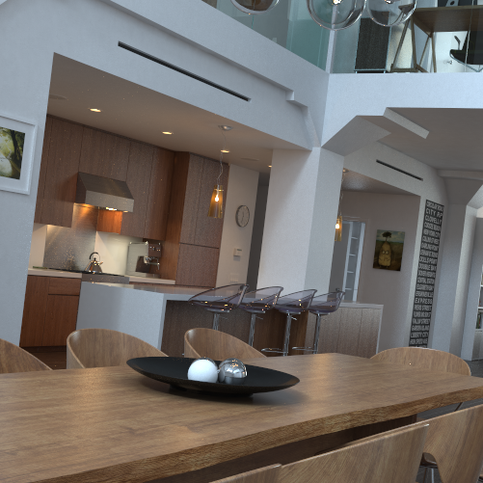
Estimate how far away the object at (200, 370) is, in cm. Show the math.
Edge pixels: (187, 371), (218, 371)
Real span ~ 10.2 cm
Span in the image = 218 - 187 = 31 px
Focal length ~ 850 px
Distance from the camera = focal length * real span / span in the image = 850 * 10.2 / 31 = 279.7 cm
